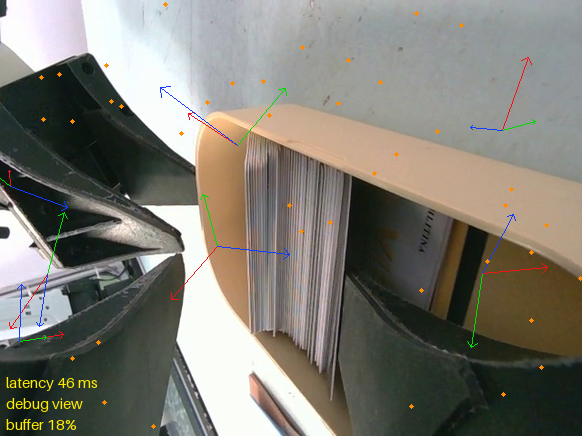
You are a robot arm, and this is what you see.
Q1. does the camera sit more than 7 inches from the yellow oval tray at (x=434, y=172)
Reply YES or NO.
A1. NO

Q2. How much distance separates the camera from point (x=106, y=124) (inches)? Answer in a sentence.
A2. That's 8.8 inches.

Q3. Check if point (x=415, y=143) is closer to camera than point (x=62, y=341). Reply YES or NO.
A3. NO

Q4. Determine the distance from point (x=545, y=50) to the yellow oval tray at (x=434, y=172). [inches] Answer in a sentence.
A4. I get 1.5 inches.

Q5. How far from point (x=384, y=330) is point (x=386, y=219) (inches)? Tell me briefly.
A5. About 2.0 inches apart.

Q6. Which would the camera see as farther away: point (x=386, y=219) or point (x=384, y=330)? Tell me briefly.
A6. Probably point (x=386, y=219).

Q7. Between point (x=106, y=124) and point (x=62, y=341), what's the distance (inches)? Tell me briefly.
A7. 7.4 inches

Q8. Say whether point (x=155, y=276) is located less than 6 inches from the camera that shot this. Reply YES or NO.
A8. YES

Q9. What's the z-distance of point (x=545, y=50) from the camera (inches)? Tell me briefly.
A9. Maybe 3.9 inches.

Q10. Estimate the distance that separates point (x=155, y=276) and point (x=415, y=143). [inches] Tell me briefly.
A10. 3.5 inches

